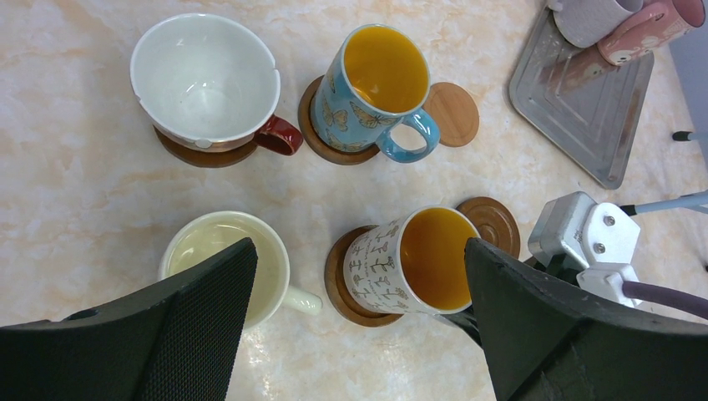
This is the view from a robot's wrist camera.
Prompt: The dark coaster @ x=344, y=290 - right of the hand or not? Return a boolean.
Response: false

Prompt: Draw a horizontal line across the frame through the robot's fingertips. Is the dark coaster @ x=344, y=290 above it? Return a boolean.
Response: False.

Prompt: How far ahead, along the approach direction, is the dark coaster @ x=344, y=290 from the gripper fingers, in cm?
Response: Around 8.9 centimeters to go.

